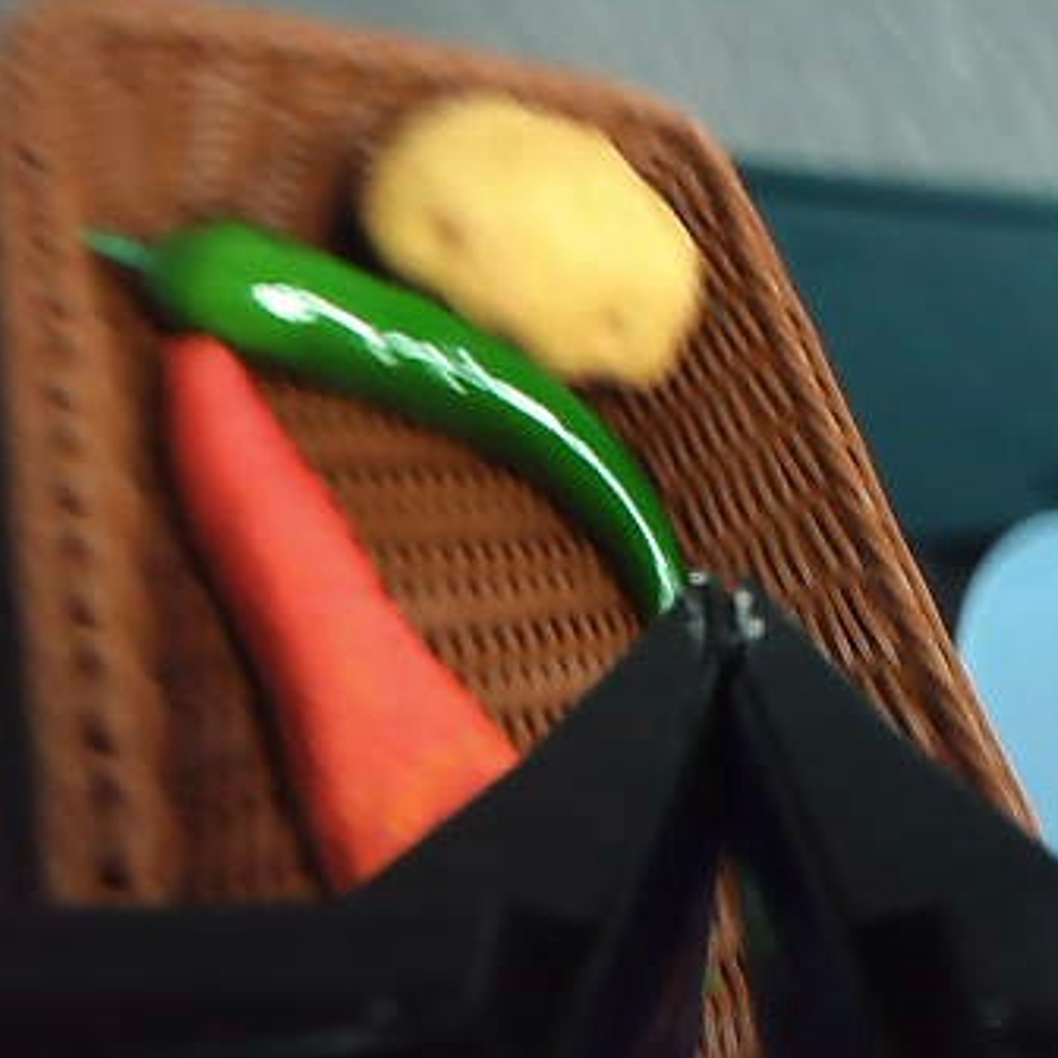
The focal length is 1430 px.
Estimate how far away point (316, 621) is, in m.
0.28
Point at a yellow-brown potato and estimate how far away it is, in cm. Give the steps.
Location: (533, 234)
Edge pixels: (391, 136), (698, 328)
Apparent size = √((698 − 391)² + (328 − 136)²) = 362 px
Physical size ≈ 9.3 cm
Depth = focal length × physical size ÷ apparent size = 1430 × 9.3 ÷ 362 = 36.7 cm
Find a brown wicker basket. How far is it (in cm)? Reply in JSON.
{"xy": [42, 530], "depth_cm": 23.9}
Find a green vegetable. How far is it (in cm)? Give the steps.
Location: (432, 373)
Edge pixels: (177, 234), (677, 543)
Apparent size = √((677 − 177)² + (543 − 234)²) = 588 px
Physical size ≈ 13.8 cm
Depth = focal length × physical size ÷ apparent size = 1430 × 13.8 ÷ 588 = 33.6 cm
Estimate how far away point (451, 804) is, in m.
0.26
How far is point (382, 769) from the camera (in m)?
0.26
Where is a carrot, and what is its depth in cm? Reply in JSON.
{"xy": [313, 625], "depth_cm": 28.0}
